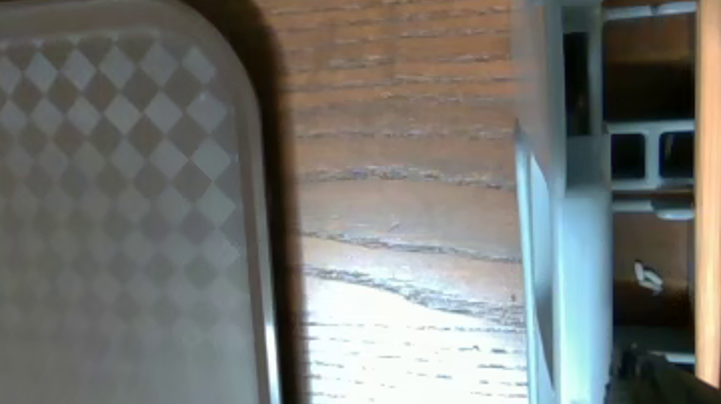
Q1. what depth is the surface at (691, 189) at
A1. The surface at (691, 189) appears at a camera distance of 7.2 in.

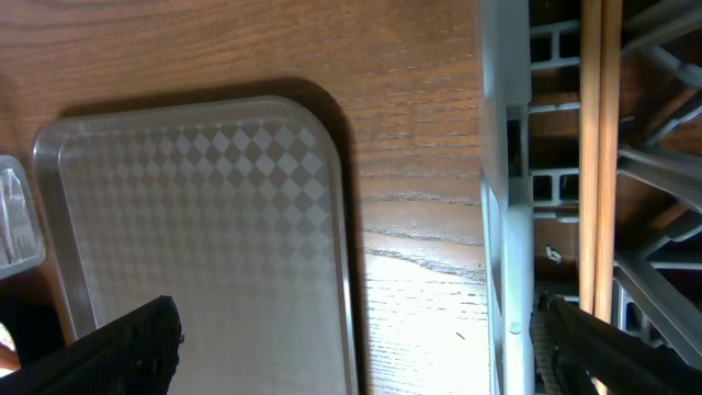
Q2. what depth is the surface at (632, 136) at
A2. The surface at (632, 136) appears at a camera distance of 6.6 in.

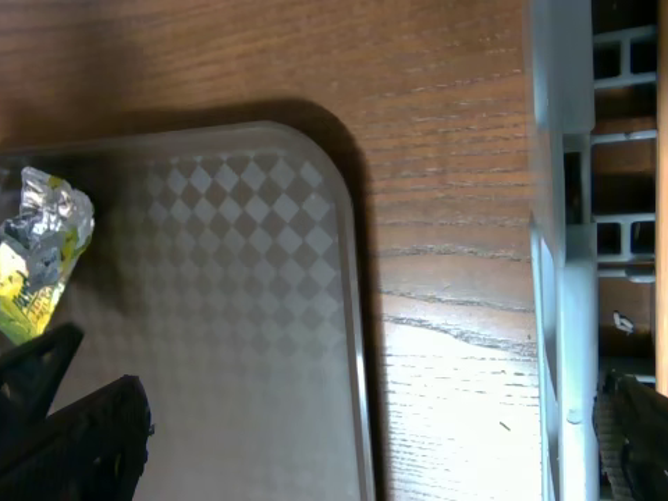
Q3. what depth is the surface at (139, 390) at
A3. The surface at (139, 390) appears at a camera distance of 3.9 in.

